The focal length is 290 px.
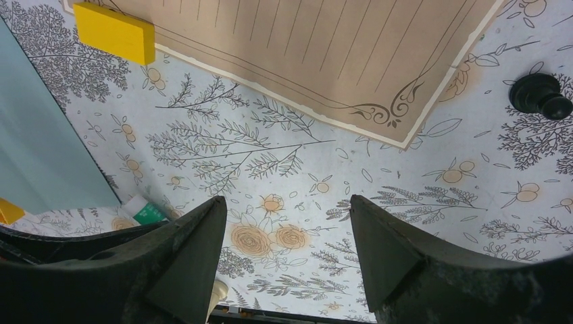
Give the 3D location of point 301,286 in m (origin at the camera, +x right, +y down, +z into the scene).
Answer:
(0.012, 0.122, 0.293)

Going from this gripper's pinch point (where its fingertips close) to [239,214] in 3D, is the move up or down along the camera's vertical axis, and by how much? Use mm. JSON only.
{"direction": "down", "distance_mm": 26}

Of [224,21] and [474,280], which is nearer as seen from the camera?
[474,280]

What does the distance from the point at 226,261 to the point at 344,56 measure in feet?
0.76

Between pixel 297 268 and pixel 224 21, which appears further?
pixel 297 268

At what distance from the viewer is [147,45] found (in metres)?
0.19

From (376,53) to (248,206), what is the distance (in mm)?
158

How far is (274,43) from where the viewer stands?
0.585 feet

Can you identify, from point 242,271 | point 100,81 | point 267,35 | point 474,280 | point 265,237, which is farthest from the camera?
point 242,271

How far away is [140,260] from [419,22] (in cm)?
16.7

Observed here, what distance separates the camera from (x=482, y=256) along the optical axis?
0.07 metres

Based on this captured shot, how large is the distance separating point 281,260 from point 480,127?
198 millimetres

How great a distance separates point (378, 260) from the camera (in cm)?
10.3

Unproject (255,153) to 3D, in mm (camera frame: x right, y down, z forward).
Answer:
(-26, -9, 224)

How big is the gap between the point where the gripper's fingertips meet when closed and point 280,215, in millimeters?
105

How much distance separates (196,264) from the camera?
0.337 feet

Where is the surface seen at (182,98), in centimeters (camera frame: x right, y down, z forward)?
(-7.9, -5.0, 21.5)

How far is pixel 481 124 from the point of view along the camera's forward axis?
6.83 inches

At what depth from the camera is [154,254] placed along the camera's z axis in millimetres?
76

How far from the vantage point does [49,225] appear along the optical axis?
0.35 m

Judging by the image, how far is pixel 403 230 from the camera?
9.5cm

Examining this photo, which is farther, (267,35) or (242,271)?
(242,271)

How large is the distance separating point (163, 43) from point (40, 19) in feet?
0.33

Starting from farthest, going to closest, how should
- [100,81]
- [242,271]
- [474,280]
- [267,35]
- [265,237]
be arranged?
1. [242,271]
2. [265,237]
3. [100,81]
4. [267,35]
5. [474,280]

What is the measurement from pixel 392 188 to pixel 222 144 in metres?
0.13

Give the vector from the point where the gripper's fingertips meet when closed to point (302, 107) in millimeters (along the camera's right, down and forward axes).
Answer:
(10, -57, 45)

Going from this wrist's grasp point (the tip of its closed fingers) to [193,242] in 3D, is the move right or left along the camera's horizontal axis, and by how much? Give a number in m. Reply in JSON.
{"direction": "left", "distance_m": 0.032}
